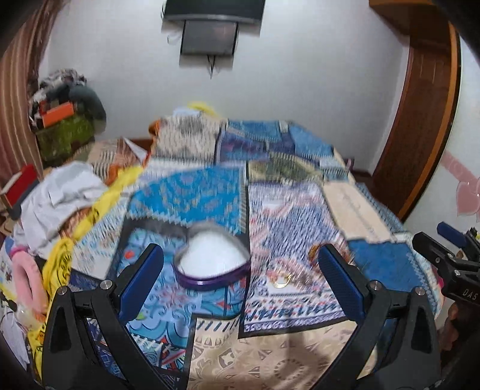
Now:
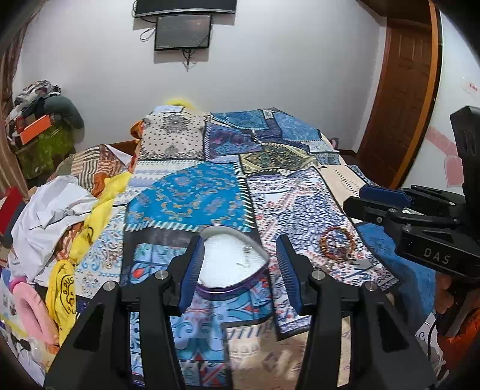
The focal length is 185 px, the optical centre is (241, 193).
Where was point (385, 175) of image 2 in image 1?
[396, 199]
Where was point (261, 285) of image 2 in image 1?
[239, 284]
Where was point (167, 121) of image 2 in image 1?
[183, 124]
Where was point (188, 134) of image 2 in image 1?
[201, 138]
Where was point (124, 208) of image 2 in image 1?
[129, 196]
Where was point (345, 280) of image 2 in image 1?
[322, 294]
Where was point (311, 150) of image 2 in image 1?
[321, 165]
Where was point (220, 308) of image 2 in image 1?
[195, 298]
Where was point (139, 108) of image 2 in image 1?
[160, 108]
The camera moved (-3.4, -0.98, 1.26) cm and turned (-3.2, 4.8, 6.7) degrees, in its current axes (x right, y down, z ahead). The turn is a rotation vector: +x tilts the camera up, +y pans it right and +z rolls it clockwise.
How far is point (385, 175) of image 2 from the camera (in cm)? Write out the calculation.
In image 1: (396, 199)
Lens distortion: too large to triangulate
Depth by eye ≈ 153.2 cm
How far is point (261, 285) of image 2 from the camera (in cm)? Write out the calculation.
In image 1: (239, 284)
Lens distortion: too large to triangulate
Depth by eye ≈ 21.9 cm
